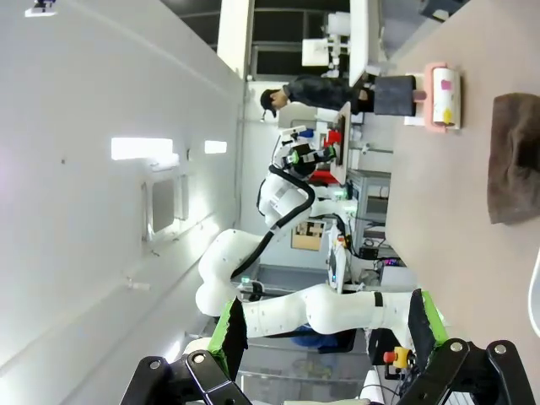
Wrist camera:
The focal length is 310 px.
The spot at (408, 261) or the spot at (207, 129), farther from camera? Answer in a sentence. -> Measured from the camera, the farther of the spot at (408, 261) and the spot at (207, 129) is the spot at (207, 129).
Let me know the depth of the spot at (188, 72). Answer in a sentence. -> From the viewpoint of this photo, the spot at (188, 72) is 3.34 metres away.
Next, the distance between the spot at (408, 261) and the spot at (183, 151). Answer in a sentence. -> The 3D distance between the spot at (408, 261) and the spot at (183, 151) comes to 3.17 metres.
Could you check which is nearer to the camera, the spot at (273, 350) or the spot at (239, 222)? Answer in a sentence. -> Between the spot at (273, 350) and the spot at (239, 222), the one more in the foreground is the spot at (273, 350).
